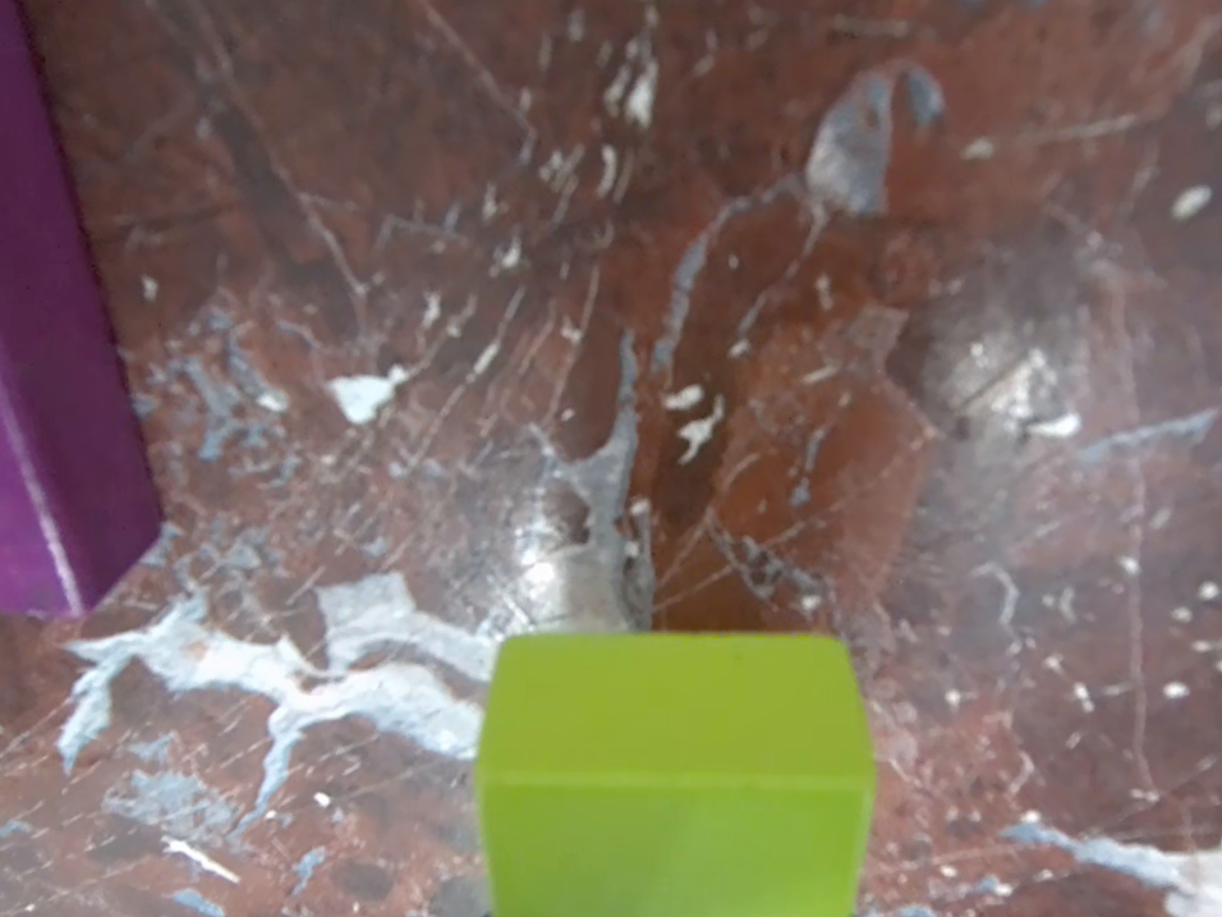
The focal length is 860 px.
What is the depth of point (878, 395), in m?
0.08
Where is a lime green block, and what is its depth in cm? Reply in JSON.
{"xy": [676, 769], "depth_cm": 6.2}
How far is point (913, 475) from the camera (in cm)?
8.7
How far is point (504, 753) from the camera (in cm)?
6.3
